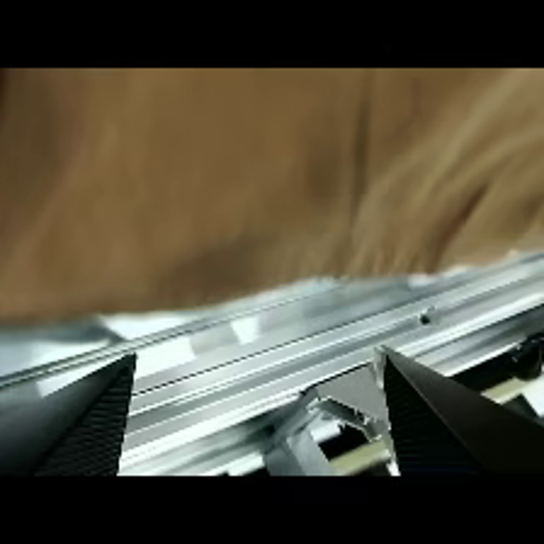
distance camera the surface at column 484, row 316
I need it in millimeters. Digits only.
320
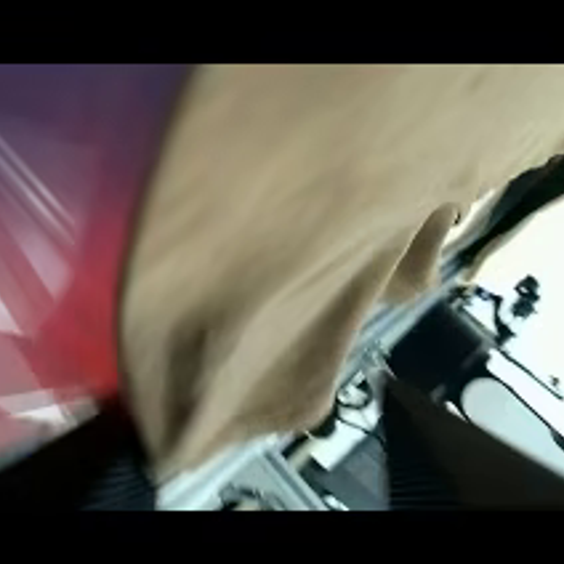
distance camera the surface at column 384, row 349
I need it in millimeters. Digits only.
588
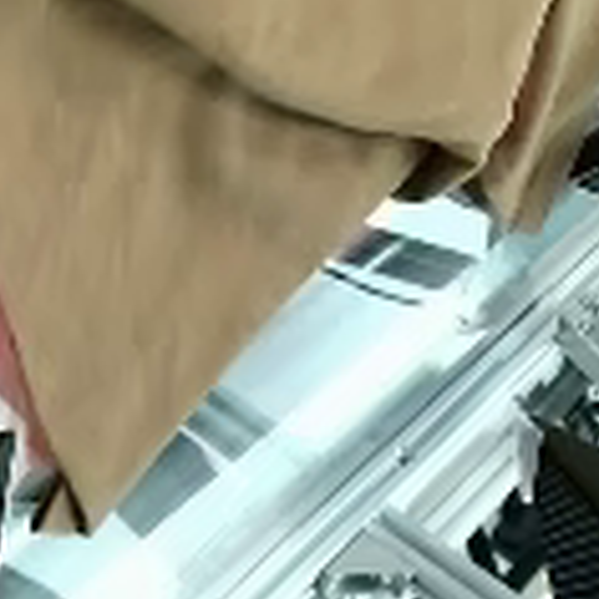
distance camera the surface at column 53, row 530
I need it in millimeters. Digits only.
356
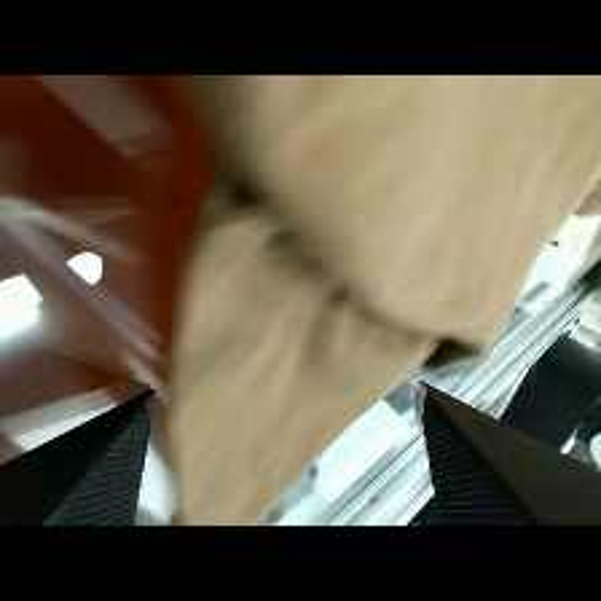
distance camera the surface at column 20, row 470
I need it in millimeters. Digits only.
92
